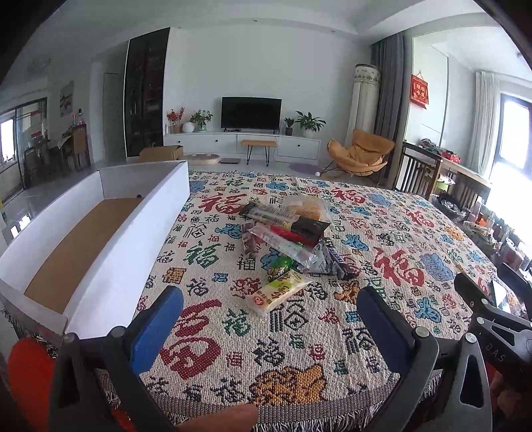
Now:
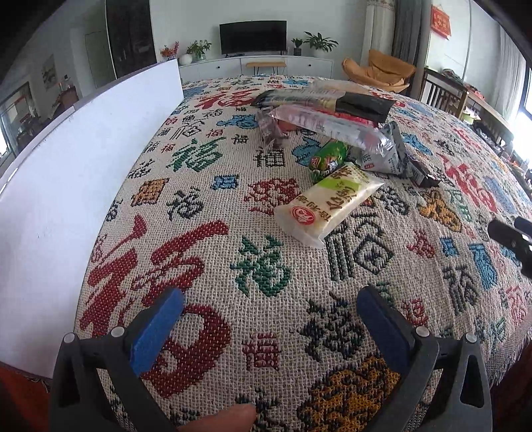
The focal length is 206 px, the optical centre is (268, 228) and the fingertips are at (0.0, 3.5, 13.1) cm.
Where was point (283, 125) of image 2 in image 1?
[257, 239]
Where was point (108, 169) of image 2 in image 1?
[144, 254]
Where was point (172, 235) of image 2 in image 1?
[191, 303]
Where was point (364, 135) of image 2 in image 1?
[300, 254]
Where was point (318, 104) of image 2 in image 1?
[281, 225]
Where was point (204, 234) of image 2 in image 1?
[209, 305]
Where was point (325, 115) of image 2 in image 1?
[281, 238]
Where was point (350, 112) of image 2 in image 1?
[300, 233]
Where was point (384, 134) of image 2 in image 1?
[315, 251]
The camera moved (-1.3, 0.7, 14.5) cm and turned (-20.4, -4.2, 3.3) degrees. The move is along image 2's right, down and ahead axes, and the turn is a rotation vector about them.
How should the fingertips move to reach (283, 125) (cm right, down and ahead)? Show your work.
In image 1: (257, 239)
Lens distortion: too large to triangulate
Depth by eye ≈ 22.2 cm
Right of the camera ≈ 1.7 cm
Down from the camera ≈ -12.2 cm
Offset = (right, down, depth) − fingertips = (1.7, -12.2, 22.2) − (0.0, 3.5, 13.1) = (1.7, -15.7, 9.1) cm
Would closing now pinch that exact spot? no
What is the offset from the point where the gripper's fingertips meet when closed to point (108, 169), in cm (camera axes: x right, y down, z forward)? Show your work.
In image 1: (144, 254)
Lens distortion: too large to triangulate
Depth by eye ≈ 14.8 cm
Right of the camera ≈ -15.6 cm
Down from the camera ≈ -5.8 cm
Offset = (right, down, depth) − fingertips = (-15.6, -5.8, 14.8) − (0.0, 3.5, 13.1) = (-15.6, -9.3, 1.7) cm
Would closing now pinch that exact spot? no
